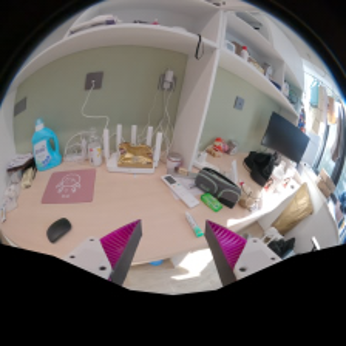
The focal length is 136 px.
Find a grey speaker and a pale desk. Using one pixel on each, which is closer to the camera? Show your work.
Grey speaker: pixel (221, 186), depth ≈ 49.3 cm
Pale desk: pixel (132, 209), depth ≈ 43.3 cm
Comparison: 43.3 < 49.3
Closer: pale desk
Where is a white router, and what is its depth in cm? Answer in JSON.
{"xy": [132, 170], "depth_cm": 57.5}
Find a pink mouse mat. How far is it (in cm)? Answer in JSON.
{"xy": [68, 186], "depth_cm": 43.5}
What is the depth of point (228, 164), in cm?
85.2
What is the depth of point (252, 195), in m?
0.486
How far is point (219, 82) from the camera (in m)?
0.664
